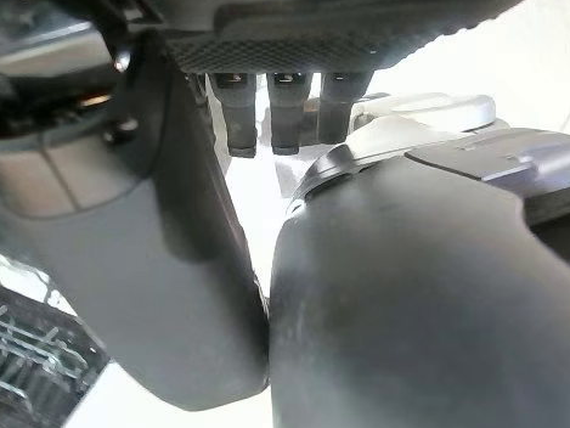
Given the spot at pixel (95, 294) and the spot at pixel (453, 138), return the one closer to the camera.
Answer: the spot at pixel (95, 294)
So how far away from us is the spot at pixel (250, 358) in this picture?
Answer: 82 mm
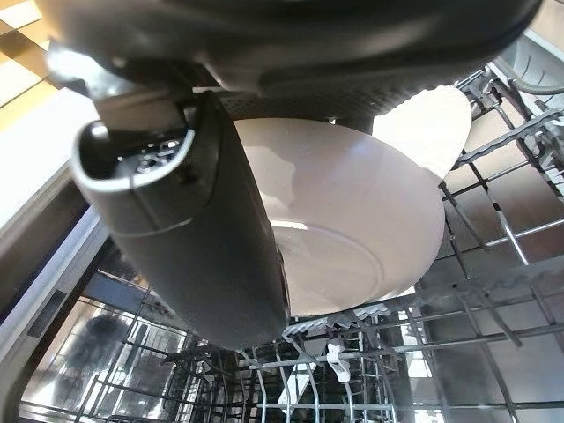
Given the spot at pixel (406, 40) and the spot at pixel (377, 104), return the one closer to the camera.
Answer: the spot at pixel (406, 40)
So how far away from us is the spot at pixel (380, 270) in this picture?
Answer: 140 mm
